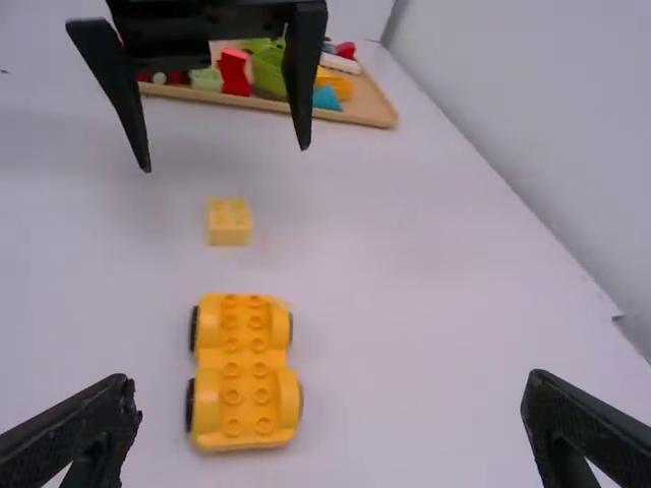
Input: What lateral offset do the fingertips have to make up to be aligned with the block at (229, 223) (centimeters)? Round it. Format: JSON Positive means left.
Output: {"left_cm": 8}
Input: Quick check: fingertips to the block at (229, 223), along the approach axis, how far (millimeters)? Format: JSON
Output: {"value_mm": 213}
